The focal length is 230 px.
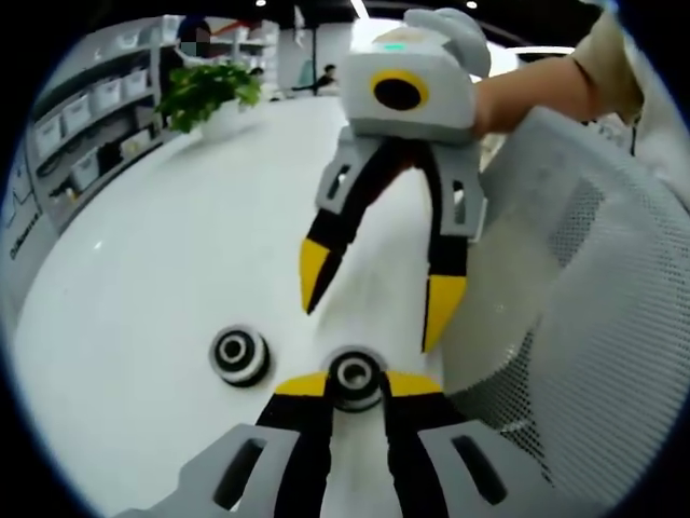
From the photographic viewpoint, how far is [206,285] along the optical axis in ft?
0.61

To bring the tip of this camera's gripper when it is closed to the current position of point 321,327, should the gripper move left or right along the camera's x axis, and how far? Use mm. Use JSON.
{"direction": "left", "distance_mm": 27}

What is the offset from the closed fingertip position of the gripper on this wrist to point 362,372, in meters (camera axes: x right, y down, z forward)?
(0.002, 0.007, 0.012)

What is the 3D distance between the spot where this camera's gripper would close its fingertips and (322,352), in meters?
0.04

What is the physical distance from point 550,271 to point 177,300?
325 millimetres

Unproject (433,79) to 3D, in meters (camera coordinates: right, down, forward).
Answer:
(0.036, -0.082, 0.073)

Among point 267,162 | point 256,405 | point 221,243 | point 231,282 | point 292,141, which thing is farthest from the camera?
point 292,141

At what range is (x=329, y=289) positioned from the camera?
19.0cm

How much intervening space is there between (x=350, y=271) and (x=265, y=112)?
3.727 feet

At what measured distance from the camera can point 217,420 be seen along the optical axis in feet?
0.35

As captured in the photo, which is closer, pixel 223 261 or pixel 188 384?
pixel 188 384

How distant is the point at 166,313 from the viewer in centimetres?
16.1

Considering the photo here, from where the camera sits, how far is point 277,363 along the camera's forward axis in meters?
0.14

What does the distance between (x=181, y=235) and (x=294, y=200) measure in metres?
0.16

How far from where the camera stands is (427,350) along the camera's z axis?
0.13 metres

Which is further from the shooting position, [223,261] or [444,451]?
[223,261]

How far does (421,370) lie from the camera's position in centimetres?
14.3

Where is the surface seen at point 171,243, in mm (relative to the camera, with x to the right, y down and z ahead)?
(-235, -28, 228)

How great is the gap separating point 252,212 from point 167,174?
0.41m

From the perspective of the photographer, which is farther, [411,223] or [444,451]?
[411,223]

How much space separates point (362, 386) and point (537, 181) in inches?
8.26

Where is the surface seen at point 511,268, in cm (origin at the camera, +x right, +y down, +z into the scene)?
(13.5, 0.3, 16.3)

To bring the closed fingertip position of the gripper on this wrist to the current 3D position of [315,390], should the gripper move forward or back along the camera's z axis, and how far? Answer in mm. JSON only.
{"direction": "back", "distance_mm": 30}

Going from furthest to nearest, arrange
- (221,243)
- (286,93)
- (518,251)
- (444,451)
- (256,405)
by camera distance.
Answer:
(286,93), (221,243), (518,251), (256,405), (444,451)

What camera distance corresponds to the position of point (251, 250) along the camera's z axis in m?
0.22

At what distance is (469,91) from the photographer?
0.07 m

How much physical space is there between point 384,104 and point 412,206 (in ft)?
0.65
